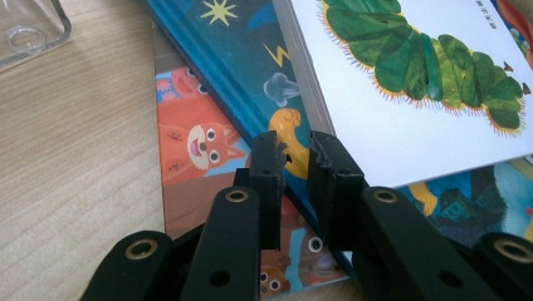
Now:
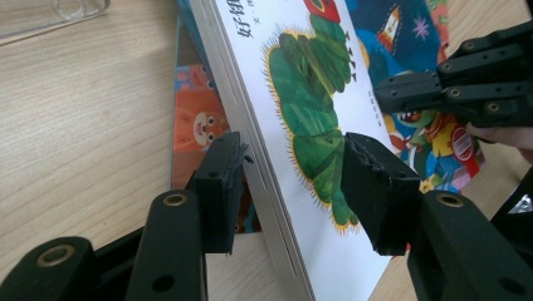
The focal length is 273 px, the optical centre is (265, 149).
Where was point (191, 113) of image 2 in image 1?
[182, 129]
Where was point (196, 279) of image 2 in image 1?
on the gripper
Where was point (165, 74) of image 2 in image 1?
[150, 95]
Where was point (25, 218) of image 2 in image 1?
out of view
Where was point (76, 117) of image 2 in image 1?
[39, 166]
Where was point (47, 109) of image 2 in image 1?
[0, 163]
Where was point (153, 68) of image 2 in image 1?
[135, 90]
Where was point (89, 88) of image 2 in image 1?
[56, 127]
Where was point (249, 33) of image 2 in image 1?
out of view
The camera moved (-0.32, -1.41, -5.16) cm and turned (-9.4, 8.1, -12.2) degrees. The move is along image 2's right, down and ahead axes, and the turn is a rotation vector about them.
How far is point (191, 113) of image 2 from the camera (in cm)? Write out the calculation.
Match in image 1: (182, 129)
Lens distortion: small
With the camera's turn undone = (182, 129) rotated by (9.4, -8.1, 12.2) degrees = (146, 58)
Parallax in y = 58 - 113 = -55 px
Pixels from centre = 58 - 149 = -91 px
Depth = (focal length * move down - pixels from centre * move ahead) / parallax = (273 * (-1.41) - (-91) * (-5.16)) / (-55) = (-384.93 - 469.56) / (-55) = -854.49 / (-55) = 15.5 cm
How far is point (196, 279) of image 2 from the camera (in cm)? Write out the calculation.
Match in image 1: it moves with the camera, so can't triangulate
Depth ~ 4.9 cm
